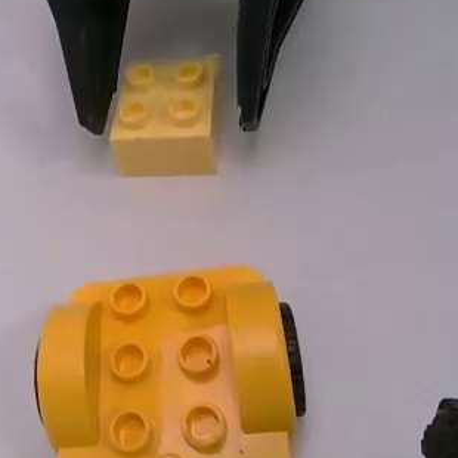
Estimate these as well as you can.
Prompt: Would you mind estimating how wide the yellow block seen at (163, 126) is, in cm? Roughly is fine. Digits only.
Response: 3

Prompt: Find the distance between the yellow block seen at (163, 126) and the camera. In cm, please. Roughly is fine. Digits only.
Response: 18

